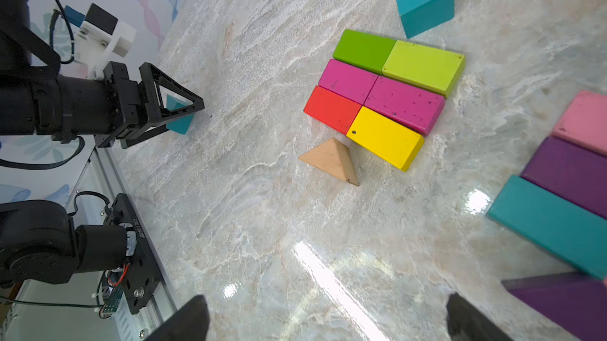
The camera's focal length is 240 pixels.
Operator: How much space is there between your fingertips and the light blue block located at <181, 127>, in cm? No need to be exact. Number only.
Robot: 38
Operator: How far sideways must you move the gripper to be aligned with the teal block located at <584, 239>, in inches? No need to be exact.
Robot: 6 to the right
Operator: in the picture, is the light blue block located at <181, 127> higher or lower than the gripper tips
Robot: higher
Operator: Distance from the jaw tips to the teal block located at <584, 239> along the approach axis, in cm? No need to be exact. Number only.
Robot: 5
